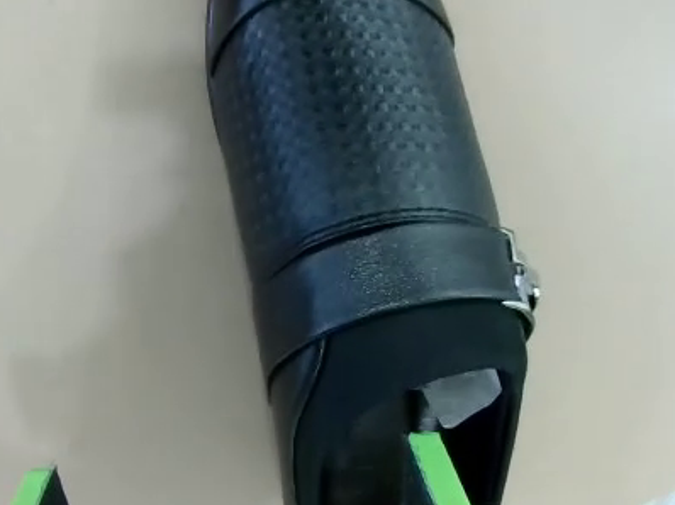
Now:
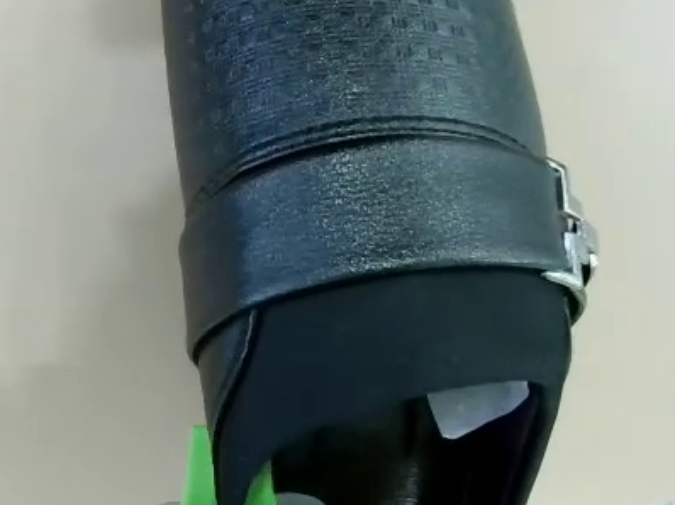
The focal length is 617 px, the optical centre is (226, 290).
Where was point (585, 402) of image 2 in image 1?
[550, 424]
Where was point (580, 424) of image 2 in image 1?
[548, 443]
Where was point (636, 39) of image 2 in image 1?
[570, 127]
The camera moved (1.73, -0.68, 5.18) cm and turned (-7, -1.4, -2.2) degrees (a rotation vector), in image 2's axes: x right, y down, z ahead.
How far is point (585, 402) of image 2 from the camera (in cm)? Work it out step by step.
Match in image 1: (550, 424)
Lens distortion: too large to triangulate
Depth by eye ≈ 21.2 cm
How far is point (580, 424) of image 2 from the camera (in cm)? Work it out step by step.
Match in image 1: (548, 443)
Lens distortion: too large to triangulate
Depth by eye ≈ 21.7 cm
